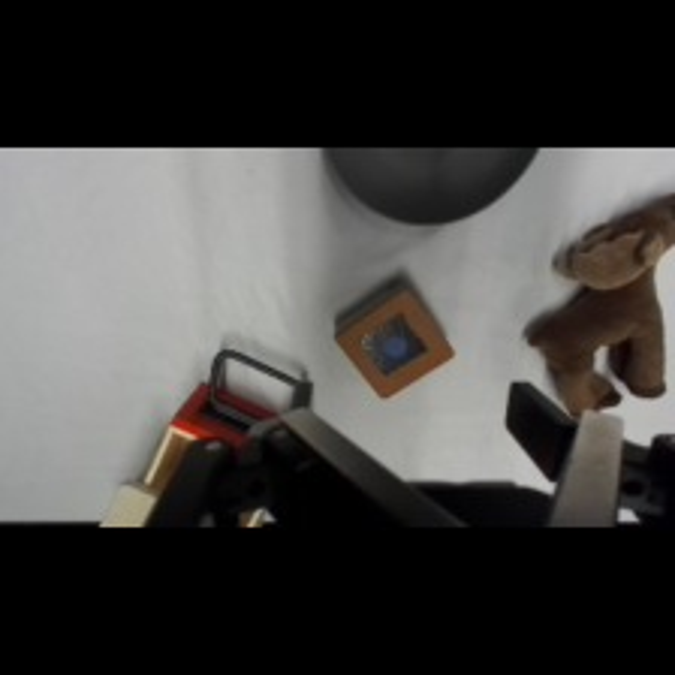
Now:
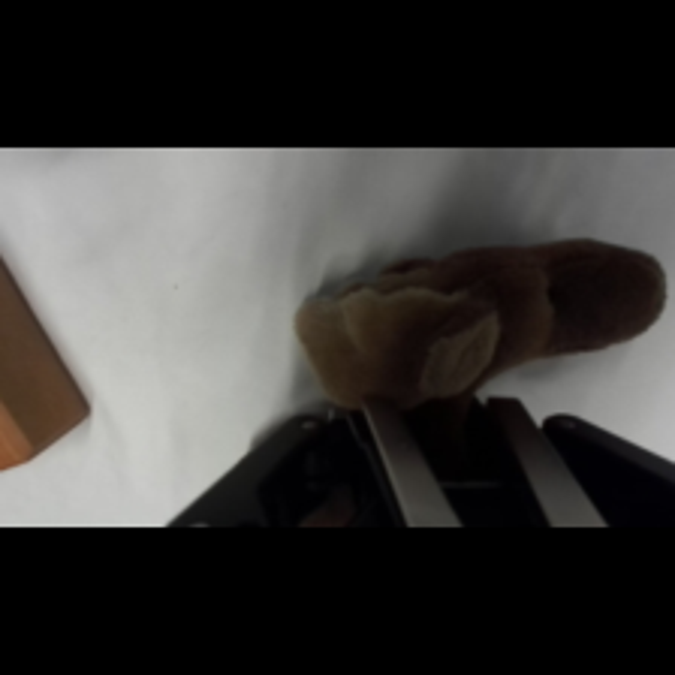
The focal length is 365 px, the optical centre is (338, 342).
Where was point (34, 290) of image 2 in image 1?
[423, 292]
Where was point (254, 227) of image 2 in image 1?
[512, 239]
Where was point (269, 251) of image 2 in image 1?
[520, 247]
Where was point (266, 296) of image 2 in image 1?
[520, 265]
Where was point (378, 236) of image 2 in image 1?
[564, 227]
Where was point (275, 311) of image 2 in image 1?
[524, 270]
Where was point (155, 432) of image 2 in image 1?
[476, 338]
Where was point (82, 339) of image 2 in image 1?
[443, 306]
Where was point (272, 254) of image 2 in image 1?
[521, 248]
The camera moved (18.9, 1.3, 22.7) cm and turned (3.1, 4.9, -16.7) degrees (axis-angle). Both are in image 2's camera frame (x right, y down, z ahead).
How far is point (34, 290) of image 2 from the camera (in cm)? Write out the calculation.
Match in image 1: (423, 292)
Lens distortion: small
Without the rotation = (423, 292) rotated by (-3.1, -4.9, 16.7) degrees = (398, 334)
Parallax in x = 398 - 34 = 364 px
Pixels from centre = 398 - 338 = 60 px
Depth = (focal length * move right - pixels from centre * move ahead) / parallax = (365 * 18.9 - 60 * 22.7) / 364 = (6898.5 - 1362) / 364 = 5536.5 / 364 = 15.2 cm
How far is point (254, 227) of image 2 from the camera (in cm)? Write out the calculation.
Match in image 1: (512, 239)
Lens distortion: small
Without the rotation = (512, 239) rotated by (-3.1, -4.9, 16.7) degrees = (492, 310)
Parallax in x = 492 - 254 = 238 px
Pixels from centre = 492 - 338 = 154 px
Depth = (focal length * move right - pixels from centre * move ahead) / parallax = (365 * 18.9 - 154 * 22.7) / 238 = (6898.5 - 3495.8) / 238 = 3402.7 / 238 = 14.3 cm
